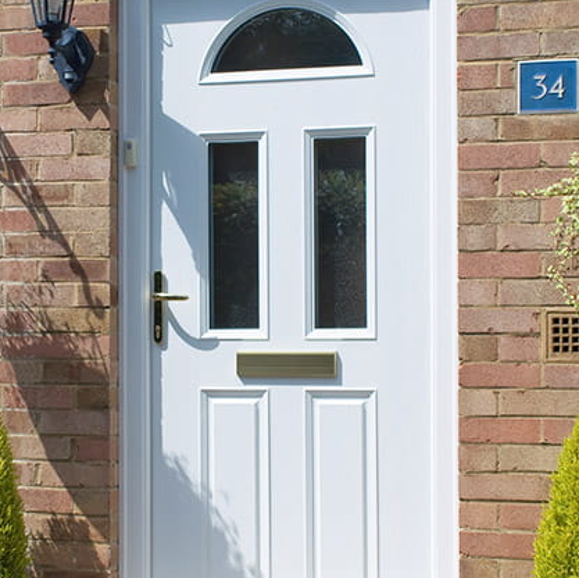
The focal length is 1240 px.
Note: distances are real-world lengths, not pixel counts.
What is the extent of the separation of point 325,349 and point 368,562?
806 millimetres

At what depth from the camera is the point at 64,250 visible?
4.77m

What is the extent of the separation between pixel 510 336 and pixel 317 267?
797 millimetres

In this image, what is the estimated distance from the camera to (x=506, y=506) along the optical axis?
4.33m

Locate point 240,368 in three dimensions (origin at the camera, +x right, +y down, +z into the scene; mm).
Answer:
(-185, 304, 4697)

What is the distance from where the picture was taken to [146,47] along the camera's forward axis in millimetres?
4838

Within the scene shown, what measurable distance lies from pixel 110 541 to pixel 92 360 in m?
0.69

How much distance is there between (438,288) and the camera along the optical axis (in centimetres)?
452

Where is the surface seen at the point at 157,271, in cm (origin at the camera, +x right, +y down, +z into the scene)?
(-51, -7, 481)

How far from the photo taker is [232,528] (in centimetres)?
469

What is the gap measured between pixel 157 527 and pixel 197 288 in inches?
36.9

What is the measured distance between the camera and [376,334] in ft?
15.1

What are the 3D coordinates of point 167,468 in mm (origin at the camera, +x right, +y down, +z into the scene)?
(-472, 695, 4763)

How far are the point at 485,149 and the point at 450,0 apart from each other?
58 centimetres

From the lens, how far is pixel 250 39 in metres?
4.80

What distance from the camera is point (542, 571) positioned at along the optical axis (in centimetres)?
399

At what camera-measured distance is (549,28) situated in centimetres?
437

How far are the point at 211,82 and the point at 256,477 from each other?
1520 millimetres
